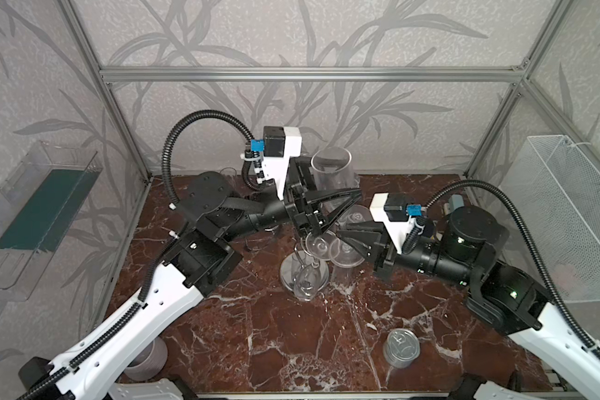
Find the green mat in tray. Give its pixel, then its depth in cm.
(46, 216), 64.2 cm
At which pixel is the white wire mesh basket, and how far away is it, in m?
(599, 246), 0.616 m
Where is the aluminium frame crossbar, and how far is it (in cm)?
(107, 74), 95.9 cm
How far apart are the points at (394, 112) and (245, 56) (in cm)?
49.3
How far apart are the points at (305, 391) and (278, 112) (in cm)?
79.1
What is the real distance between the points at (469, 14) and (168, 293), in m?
0.959
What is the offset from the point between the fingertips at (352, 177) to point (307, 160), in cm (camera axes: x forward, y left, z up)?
1.8, 6.3, 2.5
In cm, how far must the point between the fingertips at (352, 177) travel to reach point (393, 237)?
10.5
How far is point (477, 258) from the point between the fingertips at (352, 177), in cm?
19.4
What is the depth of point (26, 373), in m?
0.393
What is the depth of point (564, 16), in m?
0.838
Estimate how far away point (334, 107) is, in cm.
108.2
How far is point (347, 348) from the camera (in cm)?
85.2
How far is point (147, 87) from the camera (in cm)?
101.6
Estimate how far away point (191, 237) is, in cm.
48.3
